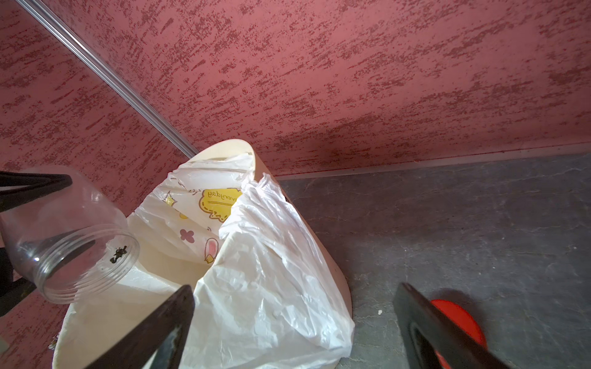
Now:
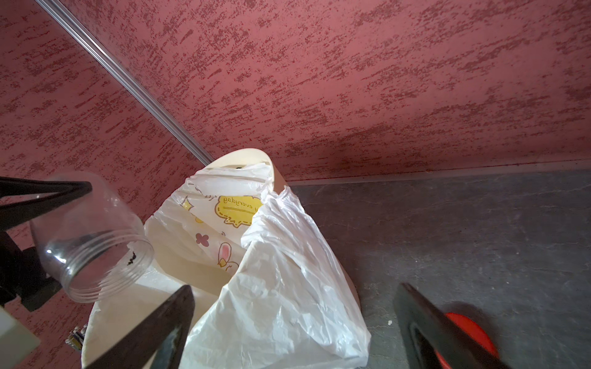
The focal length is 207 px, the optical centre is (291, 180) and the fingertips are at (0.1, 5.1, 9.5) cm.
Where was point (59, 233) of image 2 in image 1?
[32, 230]
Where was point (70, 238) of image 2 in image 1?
[44, 235]
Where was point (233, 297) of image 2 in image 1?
[209, 291]
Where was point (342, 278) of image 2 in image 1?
[324, 267]
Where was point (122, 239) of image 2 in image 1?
[104, 233]
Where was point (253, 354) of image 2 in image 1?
[233, 349]
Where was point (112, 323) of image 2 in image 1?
[90, 325]
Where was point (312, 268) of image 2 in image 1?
[293, 258]
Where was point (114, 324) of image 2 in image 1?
[93, 327]
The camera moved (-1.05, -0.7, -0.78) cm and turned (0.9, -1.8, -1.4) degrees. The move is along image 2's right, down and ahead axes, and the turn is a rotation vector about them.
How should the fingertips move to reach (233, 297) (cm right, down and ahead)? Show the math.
In image 1: (209, 291)
Lens distortion: small
Corrected for the turn = (209, 291) rotated by (-0.9, 1.8, 1.4) degrees = (213, 292)
Shift in x = 213 - 233 = -20 px
Pixels from centre = 213 - 291 = -78 px
Depth = (focal length × move right - pixels from centre × move ahead) / shift = (207 × (-1.05) - (-78) × (-0.78)) / (-20) = (-217.35 - 60.84) / (-20) = -278.19 / (-20) = 13.9 cm
Right of the camera ≈ -3.9 cm
Down from the camera ≈ 7.3 cm
From the fingertips = (right, down, depth) - fingertips = (-3.9, 7.3, 13.9) - (0.1, 5.1, 9.5) = (-4.0, 2.2, 4.4) cm
Would the fingertips close on that exact spot? no
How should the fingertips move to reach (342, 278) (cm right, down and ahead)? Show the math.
In image 1: (324, 267)
Lens distortion: small
Corrected for the turn = (324, 267) rotated by (-0.9, 1.8, 1.4) degrees = (329, 272)
Shift in x = 329 - 342 = -13 px
Pixels from centre = 329 - 291 = 38 px
Depth = (focal length × move right - pixels from centre × move ahead) / shift = (207 × (-1.05) - 38 × (-0.78)) / (-13) = (-217.35 - (-29.64)) / (-13) = -187.71 / (-13) = 14.4 cm
Right of the camera ≈ 3.5 cm
Down from the camera ≈ 6.3 cm
From the fingertips = (right, down, depth) - fingertips = (3.5, 6.3, 14.4) - (0.1, 5.1, 9.5) = (3.4, 1.2, 4.9) cm
Would the fingertips close on that exact spot? no
